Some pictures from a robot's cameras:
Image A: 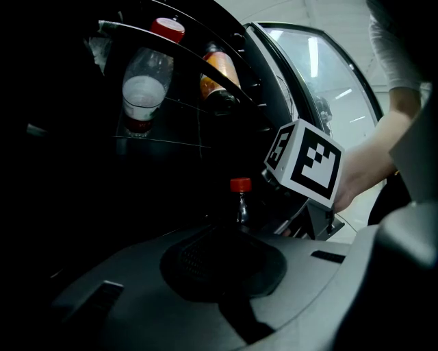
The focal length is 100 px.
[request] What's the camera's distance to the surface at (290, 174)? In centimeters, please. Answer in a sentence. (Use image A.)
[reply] The camera is 7.9 cm from the surface at (290, 174).
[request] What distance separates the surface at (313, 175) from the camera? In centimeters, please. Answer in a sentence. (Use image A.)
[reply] The depth is 7.2 cm.
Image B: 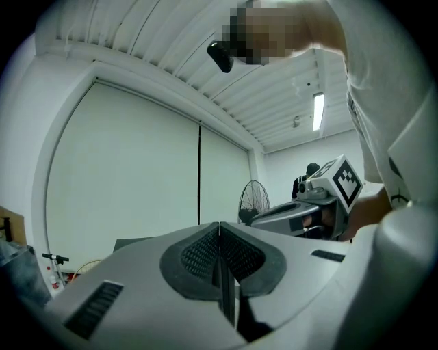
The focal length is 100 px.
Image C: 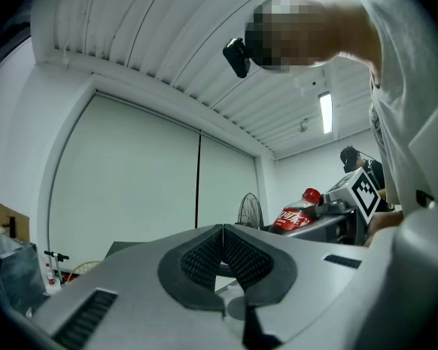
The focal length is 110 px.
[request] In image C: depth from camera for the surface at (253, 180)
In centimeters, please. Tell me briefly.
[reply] Around 241.8 cm.
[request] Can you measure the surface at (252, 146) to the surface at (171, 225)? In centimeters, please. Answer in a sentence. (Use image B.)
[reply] I'd say 229.1 cm.
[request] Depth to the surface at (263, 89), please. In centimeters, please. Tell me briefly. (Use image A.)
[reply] Estimated at 21.3 cm.
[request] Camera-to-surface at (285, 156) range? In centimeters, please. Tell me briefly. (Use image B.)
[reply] 260.0 cm from the camera.
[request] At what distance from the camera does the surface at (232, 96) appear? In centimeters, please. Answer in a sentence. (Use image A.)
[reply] I'd estimate 12.2 cm.
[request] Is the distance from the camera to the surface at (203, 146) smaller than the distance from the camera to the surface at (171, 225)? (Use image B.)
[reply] no
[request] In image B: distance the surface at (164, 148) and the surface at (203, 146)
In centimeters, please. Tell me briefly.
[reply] About 57.8 cm apart.
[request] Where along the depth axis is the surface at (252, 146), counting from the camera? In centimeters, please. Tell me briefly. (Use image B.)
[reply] Roughly 238.8 cm from the viewpoint.
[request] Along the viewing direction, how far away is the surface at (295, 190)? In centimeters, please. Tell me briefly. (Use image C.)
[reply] Estimated at 246.2 cm.
